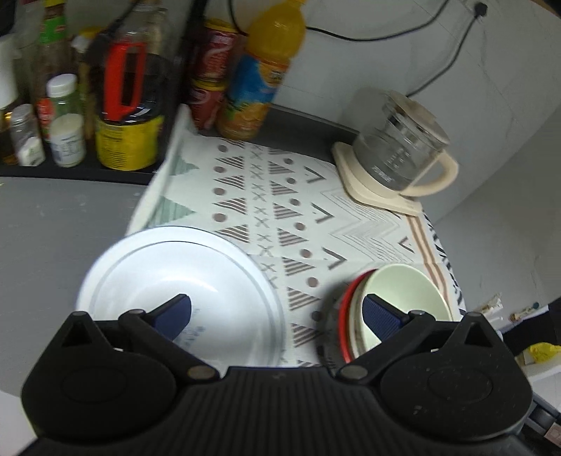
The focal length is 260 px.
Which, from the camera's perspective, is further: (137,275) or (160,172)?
(160,172)

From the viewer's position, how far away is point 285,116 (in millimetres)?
495

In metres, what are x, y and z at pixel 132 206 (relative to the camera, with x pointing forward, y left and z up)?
(0.307, 0.193, 0.036)

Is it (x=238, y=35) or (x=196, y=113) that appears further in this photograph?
(x=196, y=113)

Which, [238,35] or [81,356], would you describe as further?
[238,35]

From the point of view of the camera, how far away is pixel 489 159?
2.318ft

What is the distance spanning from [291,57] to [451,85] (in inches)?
16.81

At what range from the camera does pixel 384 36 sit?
1.178 feet

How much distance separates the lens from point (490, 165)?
0.74 meters

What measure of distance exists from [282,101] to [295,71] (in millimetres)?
74

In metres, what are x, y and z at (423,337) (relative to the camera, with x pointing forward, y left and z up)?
(0.077, -0.052, -0.037)

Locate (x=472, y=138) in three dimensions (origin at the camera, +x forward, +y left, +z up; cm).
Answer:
(61.3, -61.7, 30.0)

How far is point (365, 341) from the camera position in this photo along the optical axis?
0.702 feet

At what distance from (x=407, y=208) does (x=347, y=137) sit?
8.31 inches

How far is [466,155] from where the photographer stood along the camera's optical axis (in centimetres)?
68.8

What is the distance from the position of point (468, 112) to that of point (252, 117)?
1.976 ft

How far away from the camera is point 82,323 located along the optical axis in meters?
0.07

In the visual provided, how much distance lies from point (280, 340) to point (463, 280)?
106.8 cm

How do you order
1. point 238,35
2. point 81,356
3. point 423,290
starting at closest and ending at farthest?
point 81,356 → point 423,290 → point 238,35

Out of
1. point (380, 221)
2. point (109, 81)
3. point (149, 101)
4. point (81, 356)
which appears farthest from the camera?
point (380, 221)

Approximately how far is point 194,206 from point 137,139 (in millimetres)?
120

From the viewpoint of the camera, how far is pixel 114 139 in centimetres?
25.6

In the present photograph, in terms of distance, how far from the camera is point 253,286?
0.27 m
